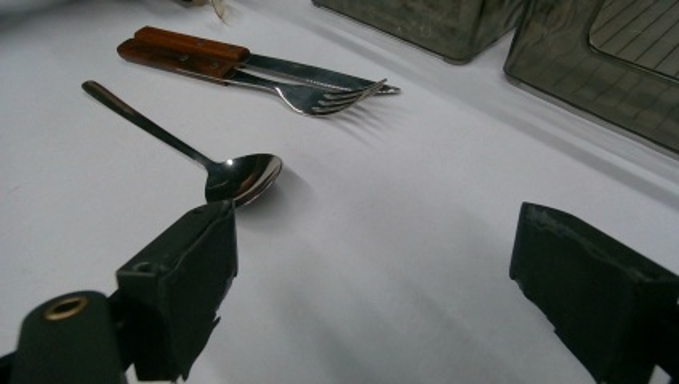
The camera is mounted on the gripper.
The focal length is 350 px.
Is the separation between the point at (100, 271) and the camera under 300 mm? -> Yes
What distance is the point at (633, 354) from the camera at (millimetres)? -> 61 mm
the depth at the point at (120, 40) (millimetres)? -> 275 mm
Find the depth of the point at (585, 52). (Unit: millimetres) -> 161 mm
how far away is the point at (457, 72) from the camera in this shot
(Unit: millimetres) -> 210 mm
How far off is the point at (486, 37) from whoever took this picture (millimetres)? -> 211 mm
